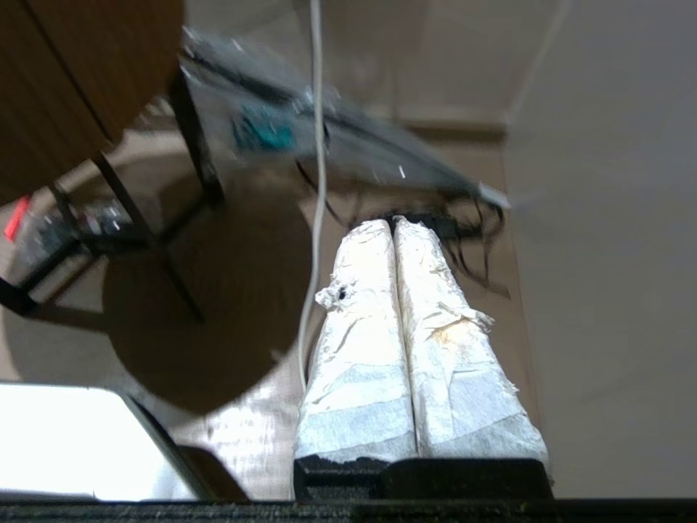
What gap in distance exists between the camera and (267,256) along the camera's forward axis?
81.5 centimetres

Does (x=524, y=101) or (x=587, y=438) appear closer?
(x=587, y=438)

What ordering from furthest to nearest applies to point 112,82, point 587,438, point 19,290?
point 19,290 > point 587,438 > point 112,82

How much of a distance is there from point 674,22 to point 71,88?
480 mm

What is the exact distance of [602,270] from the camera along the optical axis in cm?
50.5

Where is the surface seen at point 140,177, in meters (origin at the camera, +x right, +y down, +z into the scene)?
(-0.408, -0.163, 0.905)

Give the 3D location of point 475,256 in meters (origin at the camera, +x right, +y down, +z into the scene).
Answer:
(0.214, -0.007, 0.789)

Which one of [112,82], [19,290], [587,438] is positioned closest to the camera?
[112,82]

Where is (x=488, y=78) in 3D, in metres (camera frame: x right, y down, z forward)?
(0.235, -0.310, 0.785)

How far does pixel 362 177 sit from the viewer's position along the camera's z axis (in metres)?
0.866

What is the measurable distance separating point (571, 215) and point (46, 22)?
0.561m

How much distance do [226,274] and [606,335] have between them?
0.574 meters

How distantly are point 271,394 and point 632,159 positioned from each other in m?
0.554

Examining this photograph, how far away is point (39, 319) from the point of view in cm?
74.3

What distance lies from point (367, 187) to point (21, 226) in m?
0.629

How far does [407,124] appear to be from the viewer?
0.895 metres

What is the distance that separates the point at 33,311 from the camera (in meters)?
0.749

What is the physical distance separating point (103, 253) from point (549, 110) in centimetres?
75.6

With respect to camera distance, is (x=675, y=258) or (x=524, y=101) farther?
(x=524, y=101)

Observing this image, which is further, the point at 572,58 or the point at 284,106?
the point at 284,106

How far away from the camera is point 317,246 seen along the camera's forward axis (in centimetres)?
82.7

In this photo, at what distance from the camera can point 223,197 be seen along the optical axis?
874 millimetres

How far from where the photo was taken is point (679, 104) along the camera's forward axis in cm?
38.5
